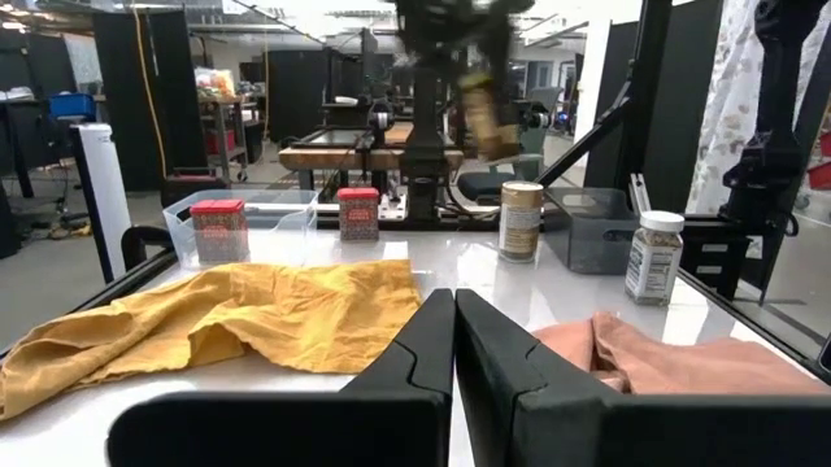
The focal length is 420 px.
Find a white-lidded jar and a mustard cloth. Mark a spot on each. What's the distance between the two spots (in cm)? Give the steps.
White-lidded jar: at (656, 240), depth ≈ 47.7 cm
Mustard cloth: at (318, 317), depth ≈ 45.5 cm
Difference across the image ≈ 38.8 cm
Depth difference = 47.7 - 45.5 = 2.2 cm
Straight-line distance = sqrt(difference across the image^2 + depth difference^2) = sqrt(38.8^2 + 2.2^2) = 38.9 cm
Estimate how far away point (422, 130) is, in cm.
71.9
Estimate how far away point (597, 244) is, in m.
0.567
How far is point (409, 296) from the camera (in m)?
0.498
